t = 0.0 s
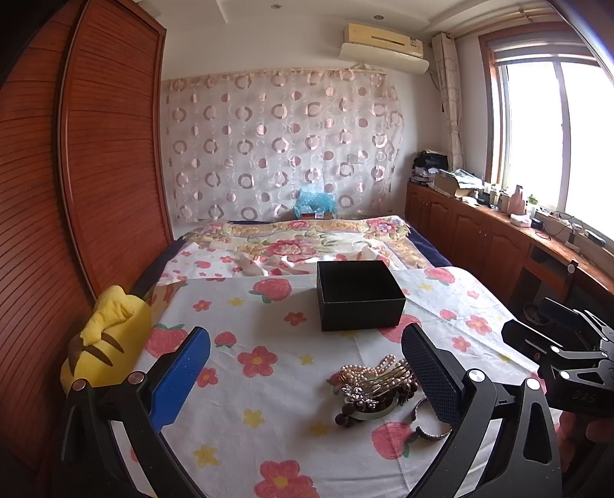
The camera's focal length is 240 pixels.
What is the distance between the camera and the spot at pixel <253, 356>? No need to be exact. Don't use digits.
Thirty-one centimetres
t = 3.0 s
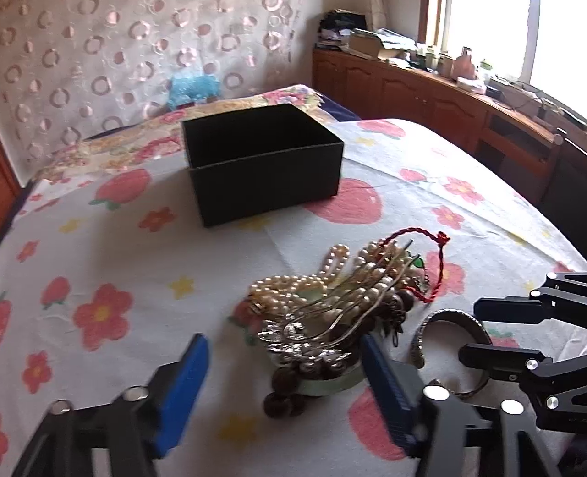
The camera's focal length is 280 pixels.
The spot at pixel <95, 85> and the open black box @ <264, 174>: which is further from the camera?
The spot at pixel <95, 85>
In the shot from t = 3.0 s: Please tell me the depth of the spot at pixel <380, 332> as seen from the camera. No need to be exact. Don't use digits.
Fourteen centimetres
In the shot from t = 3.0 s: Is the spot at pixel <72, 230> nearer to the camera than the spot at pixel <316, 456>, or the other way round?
The spot at pixel <316, 456>
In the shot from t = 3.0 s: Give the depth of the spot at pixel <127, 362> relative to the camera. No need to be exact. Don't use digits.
Fourteen centimetres
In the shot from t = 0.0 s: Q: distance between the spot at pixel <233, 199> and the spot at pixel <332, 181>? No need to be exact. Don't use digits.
Ninety-five centimetres
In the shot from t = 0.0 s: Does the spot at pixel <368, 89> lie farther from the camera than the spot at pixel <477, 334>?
Yes
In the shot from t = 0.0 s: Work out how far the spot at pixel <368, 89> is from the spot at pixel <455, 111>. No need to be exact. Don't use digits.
Eighty-six centimetres
